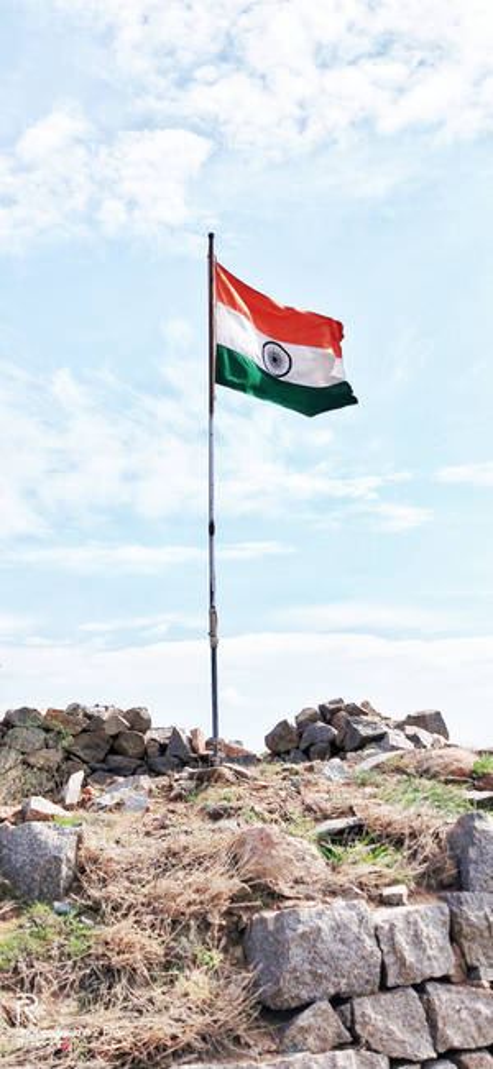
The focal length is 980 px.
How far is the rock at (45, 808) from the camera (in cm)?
687.5
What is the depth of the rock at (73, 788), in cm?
864.5
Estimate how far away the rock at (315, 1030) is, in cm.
524.2
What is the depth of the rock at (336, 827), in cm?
664.5
